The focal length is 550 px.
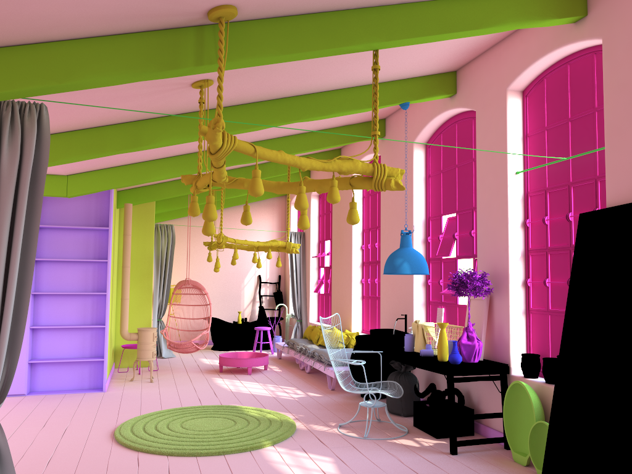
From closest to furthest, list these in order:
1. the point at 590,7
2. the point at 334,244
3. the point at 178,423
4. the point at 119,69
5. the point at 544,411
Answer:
the point at 119,69
the point at 590,7
the point at 544,411
the point at 178,423
the point at 334,244

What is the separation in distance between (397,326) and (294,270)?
4799 mm

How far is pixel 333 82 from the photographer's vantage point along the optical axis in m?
5.74

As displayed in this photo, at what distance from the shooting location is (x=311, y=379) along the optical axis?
8929mm

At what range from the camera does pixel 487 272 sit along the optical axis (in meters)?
5.81

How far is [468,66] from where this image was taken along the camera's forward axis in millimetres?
6290

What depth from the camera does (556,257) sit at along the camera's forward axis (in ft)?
16.9

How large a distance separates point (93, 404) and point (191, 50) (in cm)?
519

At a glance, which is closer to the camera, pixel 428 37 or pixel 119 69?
pixel 119 69

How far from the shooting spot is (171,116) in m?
5.50

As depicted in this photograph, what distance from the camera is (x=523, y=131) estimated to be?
18.5ft

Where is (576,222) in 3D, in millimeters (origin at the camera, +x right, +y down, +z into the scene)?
(2341, -187, 4913)

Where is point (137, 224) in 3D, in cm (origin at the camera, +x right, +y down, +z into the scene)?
(-331, -35, 1013)

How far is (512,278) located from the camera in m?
5.48

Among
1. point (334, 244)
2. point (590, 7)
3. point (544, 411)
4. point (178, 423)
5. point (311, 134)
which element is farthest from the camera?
point (334, 244)

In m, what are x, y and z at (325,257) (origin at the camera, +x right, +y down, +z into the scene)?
(0.21, 0.32, 12.24)

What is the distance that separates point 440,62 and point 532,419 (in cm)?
378

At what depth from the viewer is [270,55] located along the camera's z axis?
3.74 metres

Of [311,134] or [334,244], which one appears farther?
[334,244]

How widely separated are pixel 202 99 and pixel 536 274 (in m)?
3.58

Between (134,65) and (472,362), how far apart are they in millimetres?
4078

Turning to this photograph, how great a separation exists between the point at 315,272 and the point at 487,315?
6718 millimetres

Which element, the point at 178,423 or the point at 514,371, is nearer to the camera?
the point at 514,371
